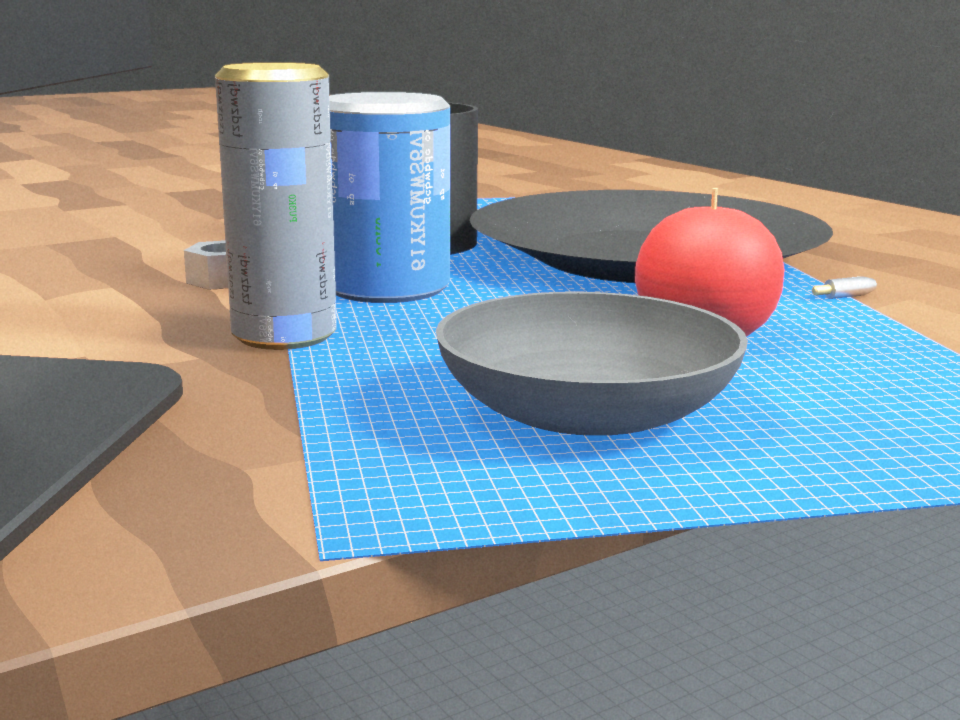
**what depth is the can @ (277, 203) at
Measure in centimeters. Return JSON.**
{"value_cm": 54.5}

**Does the point at (514, 546) or the plug @ (845, 287) sit farther from the camera? Return JSON.**
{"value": "plug @ (845, 287)"}

**Next: the bowl @ (590, 353) or the point at (827, 118), which is closer to the camera? Return JSON.**
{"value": "bowl @ (590, 353)"}

**What's the distance to the point at (88, 345) from the camera position? Measure in centimeters. Return JSON.**
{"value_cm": 57.8}

**Please verify whether the lens is less than 80 centimetres from the point at (309, 95). Return JSON.**
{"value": true}

